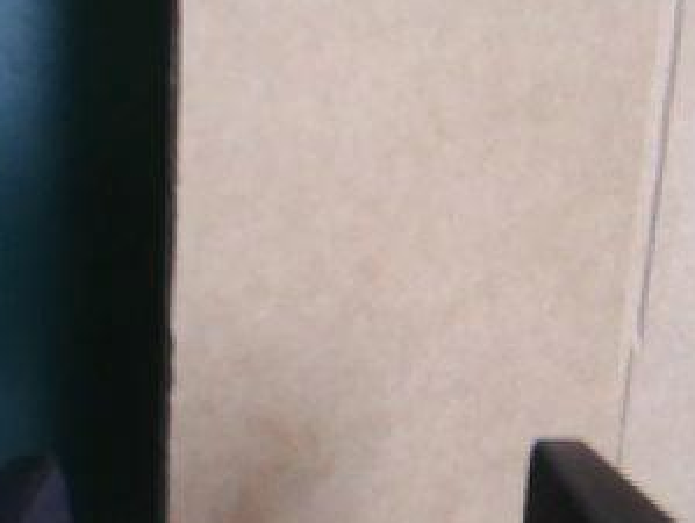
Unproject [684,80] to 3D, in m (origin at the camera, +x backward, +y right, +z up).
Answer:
(-0.196, 0.056, 0.030)

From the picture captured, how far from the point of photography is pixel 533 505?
0.376ft

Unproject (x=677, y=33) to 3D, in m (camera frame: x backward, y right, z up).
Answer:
(-0.192, 0.054, 0.038)

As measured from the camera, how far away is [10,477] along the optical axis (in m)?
0.108

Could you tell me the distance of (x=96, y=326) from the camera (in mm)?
159

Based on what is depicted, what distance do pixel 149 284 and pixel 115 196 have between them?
1.4cm

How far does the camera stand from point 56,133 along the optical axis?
15.0 cm

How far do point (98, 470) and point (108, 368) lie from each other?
0.051 feet

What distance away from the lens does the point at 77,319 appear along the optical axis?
0.517ft

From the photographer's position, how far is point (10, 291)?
15.2cm

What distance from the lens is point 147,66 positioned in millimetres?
154

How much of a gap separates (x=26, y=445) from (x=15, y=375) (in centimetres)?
1.1

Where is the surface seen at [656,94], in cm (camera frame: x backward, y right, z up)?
(-19.4, 5.1, 2.8)

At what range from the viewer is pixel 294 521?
152 millimetres

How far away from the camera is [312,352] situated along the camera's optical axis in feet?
0.481
